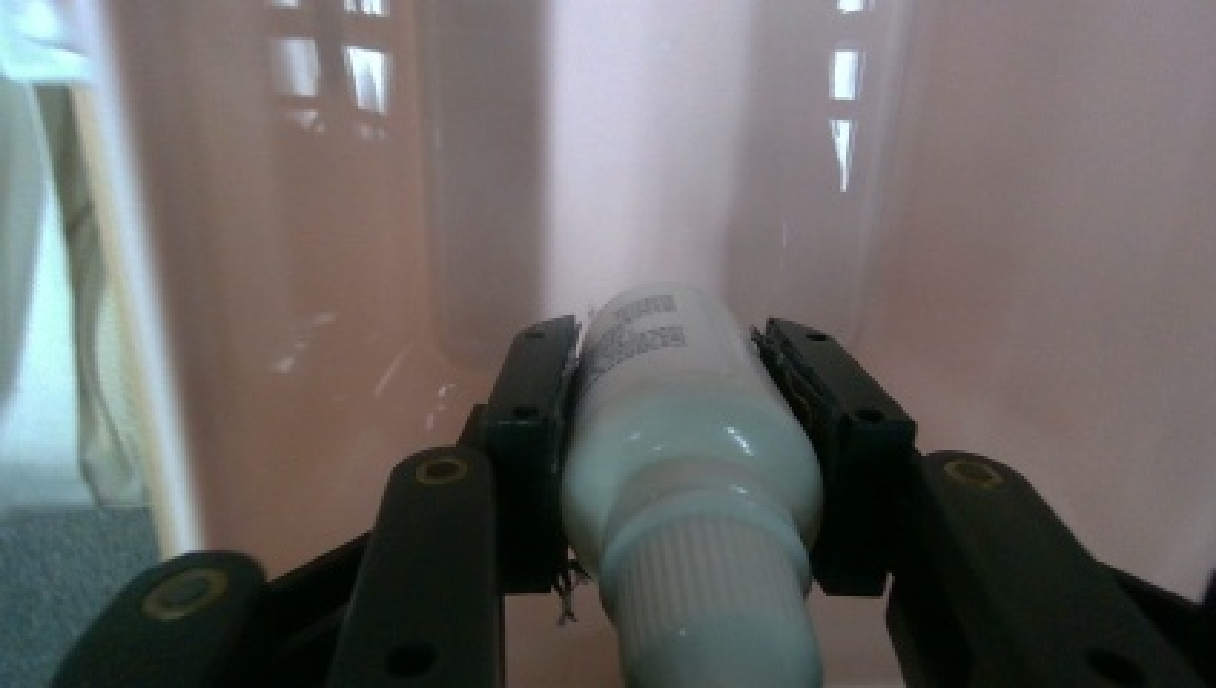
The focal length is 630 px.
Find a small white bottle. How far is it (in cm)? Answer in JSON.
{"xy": [689, 480], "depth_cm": 6.6}
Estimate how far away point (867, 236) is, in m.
0.200
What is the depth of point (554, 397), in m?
0.080
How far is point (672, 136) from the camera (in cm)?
18.6
